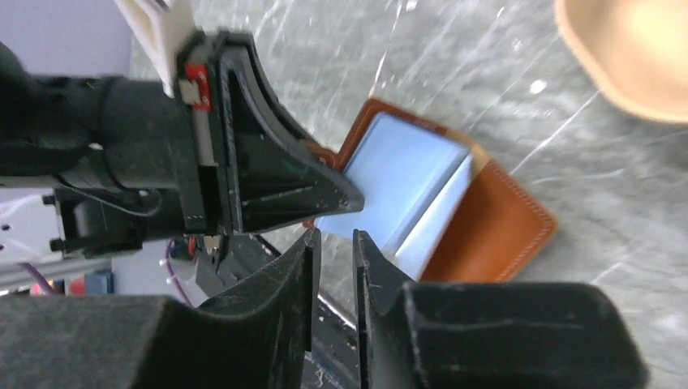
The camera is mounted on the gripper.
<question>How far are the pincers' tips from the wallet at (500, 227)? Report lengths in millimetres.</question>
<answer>~97mm</answer>
